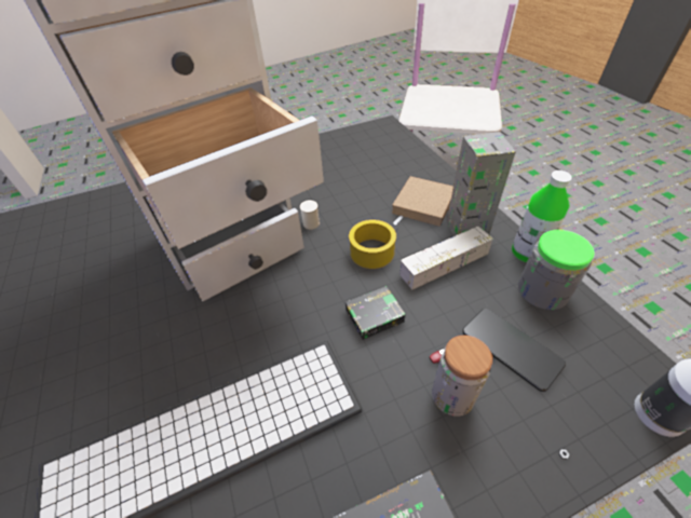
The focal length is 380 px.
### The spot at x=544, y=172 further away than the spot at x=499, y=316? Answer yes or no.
yes

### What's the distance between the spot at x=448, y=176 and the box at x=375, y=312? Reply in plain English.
About 48 cm apart.

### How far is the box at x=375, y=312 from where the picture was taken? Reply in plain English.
About 65 cm.

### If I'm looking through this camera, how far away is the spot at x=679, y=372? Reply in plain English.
I'd estimate 48 cm.

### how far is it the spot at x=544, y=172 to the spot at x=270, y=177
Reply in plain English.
They're about 209 cm apart.

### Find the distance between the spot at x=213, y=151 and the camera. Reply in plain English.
It's about 64 cm away.

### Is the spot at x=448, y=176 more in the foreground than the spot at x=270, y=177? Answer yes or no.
no

